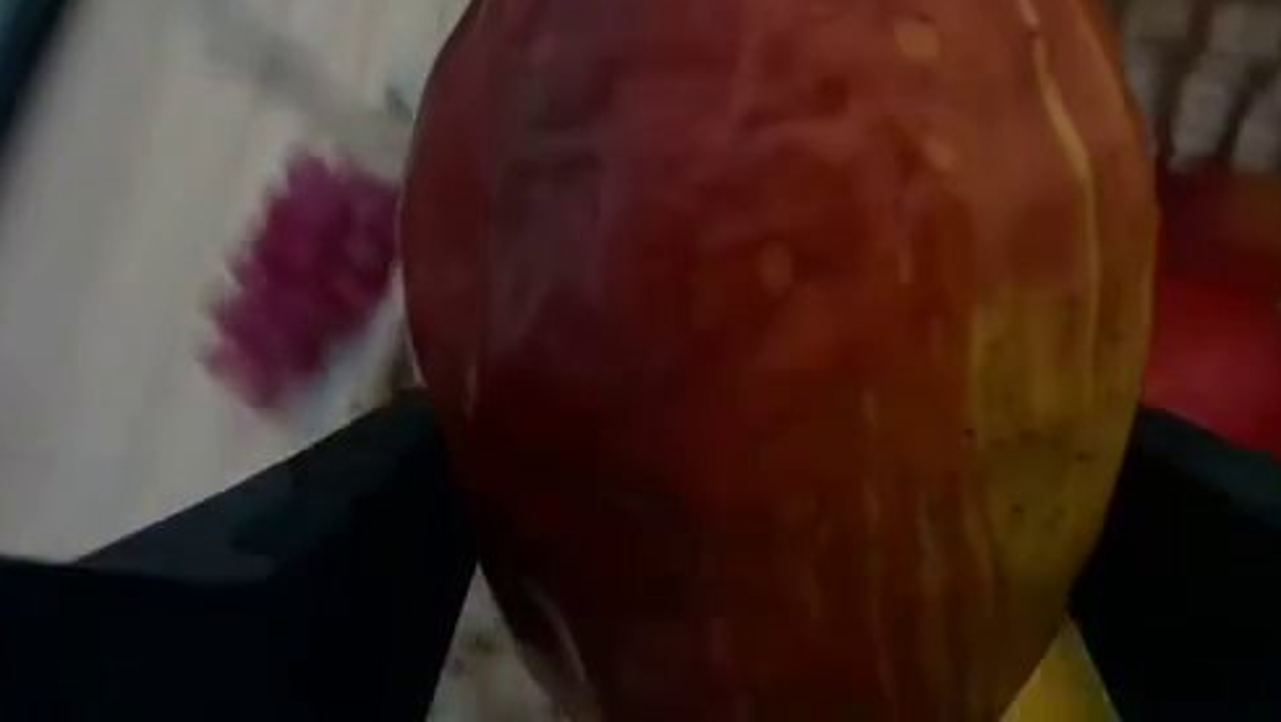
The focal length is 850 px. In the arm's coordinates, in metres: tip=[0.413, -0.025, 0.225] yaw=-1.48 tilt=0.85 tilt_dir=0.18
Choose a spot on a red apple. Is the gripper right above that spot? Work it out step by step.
Red apple: pixel (793, 278)
Where the gripper would land: (769, 408)
Offset right in the image ≈ 0.003 m
Offset up in the image ≈ -0.006 m, after correcting for the viewing angle (in raw pixels, the point is above the landing spot)
Image right, in the arm's axes = (cos(yaw), sin(yaw)) = (cos(-1.48), sin(-1.48)) = (0.091, -0.996)
Image up, in the arm's axes = (-sin(yaw), cos(yaw)) = (0.996, 0.091)
Move = offset right × image right + offset up × image up = 0.003 × (0.091, -0.996) + (-0.006) × (0.996, 0.091) = (-0.006, -0.004) m
Target = tip + move = (0.413, -0.025) + (-0.006, -0.004) = (0.407, -0.029) m
Distance to move = √((-0.006)² + (-0.004)²) = 0.007 m
Lined up (within 0.02 m)? 0.007 < 0.02, so yes
